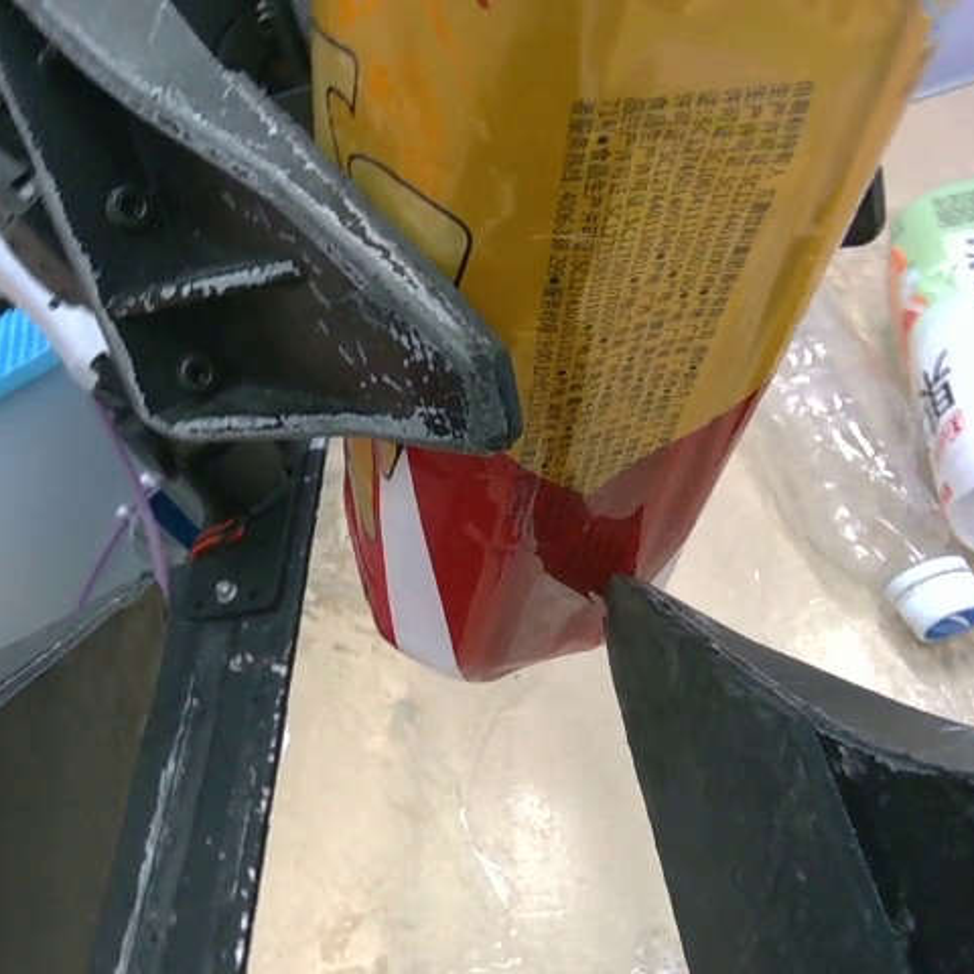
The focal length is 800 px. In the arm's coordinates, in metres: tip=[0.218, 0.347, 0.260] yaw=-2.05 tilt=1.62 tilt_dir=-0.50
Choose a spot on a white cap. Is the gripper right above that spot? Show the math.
White cap: pixel (936, 597)
Spot straight below the gripper: (379, 595)
Offset right in the image ≈ 0.148 m
Offset up in the image ≈ 0.094 m
Image right, in the arm's axes = (cos(yaw), sin(yaw)) = (cos(-2.05), sin(-2.05)) = (-0.461, -0.887)
Image up, in the arm's axes = (-sin(yaw), cos(yaw)) = (0.887, -0.461)
Move = offset right × image right + offset up × image up = 0.148 × (-0.461, -0.887) + 0.094 × (0.887, -0.461) = (0.015, -0.175) m
Goal = tip + move = (0.218, 0.347) + (0.015, -0.175) = (0.233, 0.172) m
Length of the move = √(0.015² + (-0.175)²) = 0.176 m
Lined up (within 0.02 m)? 0.176 ≥ 0.02, so no
